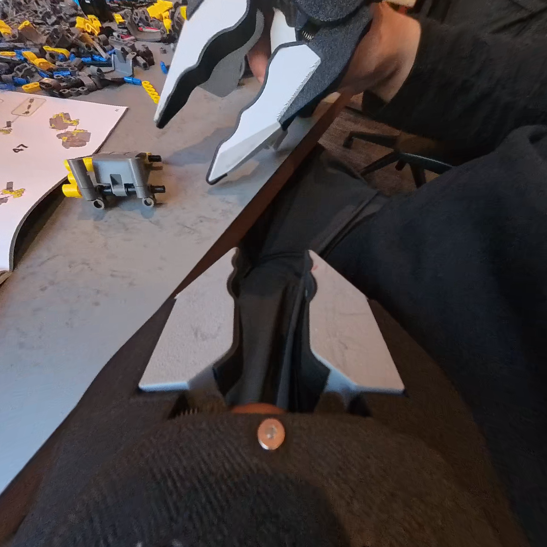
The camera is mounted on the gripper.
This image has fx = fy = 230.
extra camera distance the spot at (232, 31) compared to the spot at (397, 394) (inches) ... 3.2
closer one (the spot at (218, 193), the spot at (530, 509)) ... spot at (530, 509)
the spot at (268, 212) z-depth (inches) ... 8.2
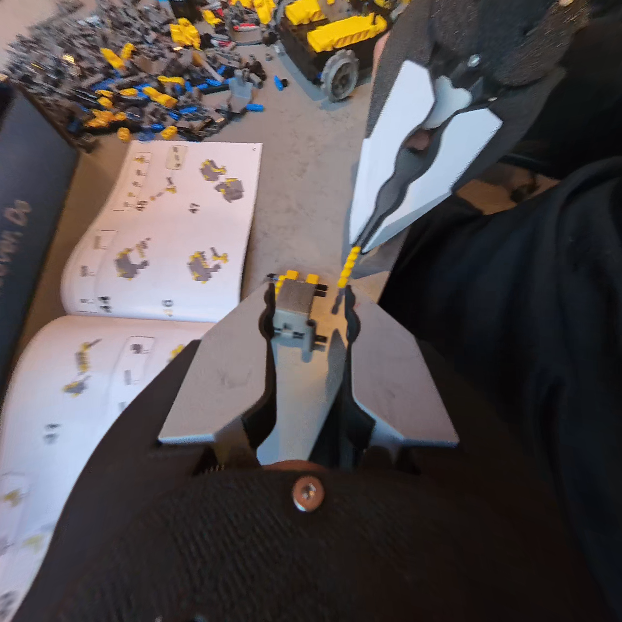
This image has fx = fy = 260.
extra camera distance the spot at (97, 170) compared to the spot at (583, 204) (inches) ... 3.5
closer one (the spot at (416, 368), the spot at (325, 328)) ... spot at (416, 368)
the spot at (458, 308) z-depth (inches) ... 6.9
